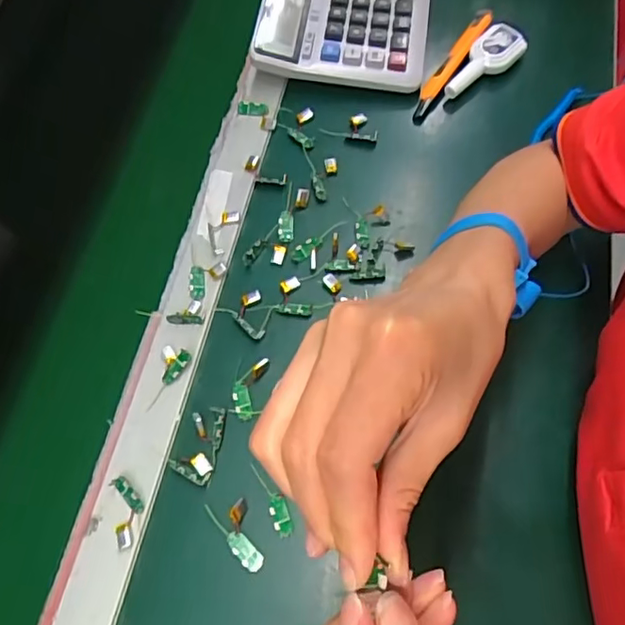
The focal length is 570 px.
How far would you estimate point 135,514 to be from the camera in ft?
1.332

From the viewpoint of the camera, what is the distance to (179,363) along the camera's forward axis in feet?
1.437

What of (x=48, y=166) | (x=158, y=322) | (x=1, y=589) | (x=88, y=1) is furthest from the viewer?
(x=48, y=166)

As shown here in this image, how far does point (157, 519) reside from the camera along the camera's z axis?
402 millimetres

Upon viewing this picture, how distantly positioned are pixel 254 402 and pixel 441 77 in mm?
329

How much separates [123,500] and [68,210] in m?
0.894

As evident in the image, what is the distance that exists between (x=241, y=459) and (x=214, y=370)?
6.9cm

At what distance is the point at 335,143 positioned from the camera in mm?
500

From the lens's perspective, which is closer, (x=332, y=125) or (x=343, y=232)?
(x=343, y=232)

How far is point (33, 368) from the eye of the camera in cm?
65.0

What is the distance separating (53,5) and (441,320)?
33.92 inches

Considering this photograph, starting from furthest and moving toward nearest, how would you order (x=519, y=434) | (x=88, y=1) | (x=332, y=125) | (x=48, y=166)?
(x=48, y=166)
(x=88, y=1)
(x=332, y=125)
(x=519, y=434)

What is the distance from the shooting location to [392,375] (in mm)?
186

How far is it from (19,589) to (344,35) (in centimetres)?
66.7

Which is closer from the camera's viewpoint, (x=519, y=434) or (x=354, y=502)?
(x=354, y=502)

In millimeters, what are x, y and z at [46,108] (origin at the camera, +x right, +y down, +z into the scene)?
(-462, -355, 1008)

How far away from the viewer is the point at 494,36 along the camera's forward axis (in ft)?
1.650

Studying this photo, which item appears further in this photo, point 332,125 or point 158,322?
point 332,125

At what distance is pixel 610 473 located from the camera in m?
0.310

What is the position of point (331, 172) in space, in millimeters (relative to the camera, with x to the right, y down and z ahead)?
(16, -121, 491)

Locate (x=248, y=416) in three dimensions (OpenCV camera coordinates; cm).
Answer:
(-4.6, 7.4, 41.9)

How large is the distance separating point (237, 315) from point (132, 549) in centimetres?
17.5

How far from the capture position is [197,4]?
3.023ft
